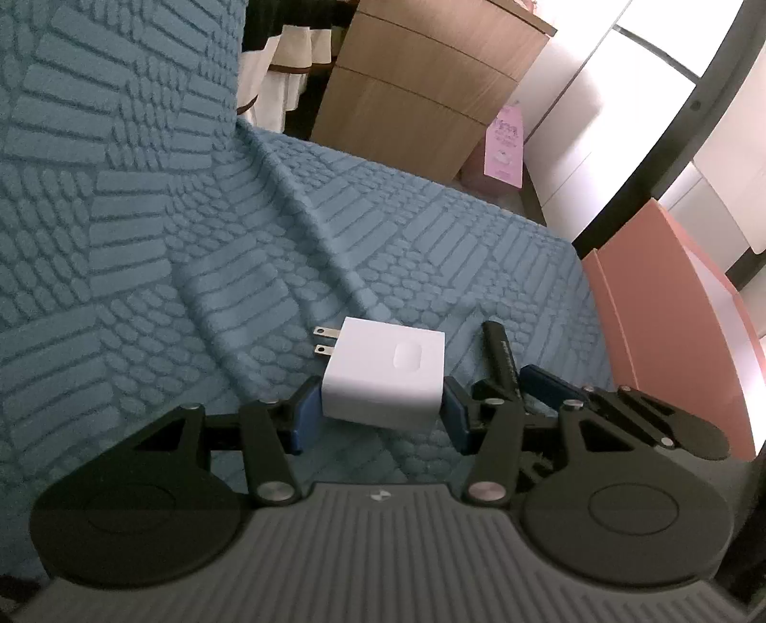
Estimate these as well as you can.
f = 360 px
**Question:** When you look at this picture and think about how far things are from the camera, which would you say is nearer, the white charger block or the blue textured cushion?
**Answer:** white charger block

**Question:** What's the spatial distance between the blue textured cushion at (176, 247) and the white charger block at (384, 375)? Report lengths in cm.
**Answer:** 15.1

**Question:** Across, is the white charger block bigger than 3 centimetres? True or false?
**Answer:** true

